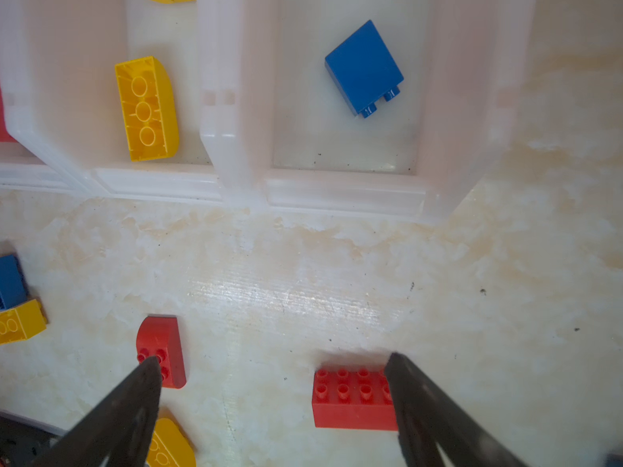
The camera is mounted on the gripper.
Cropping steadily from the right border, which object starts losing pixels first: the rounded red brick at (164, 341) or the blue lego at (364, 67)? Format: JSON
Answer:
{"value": "the blue lego"}
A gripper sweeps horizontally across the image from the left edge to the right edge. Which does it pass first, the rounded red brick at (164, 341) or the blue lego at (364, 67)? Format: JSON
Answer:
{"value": "the rounded red brick"}
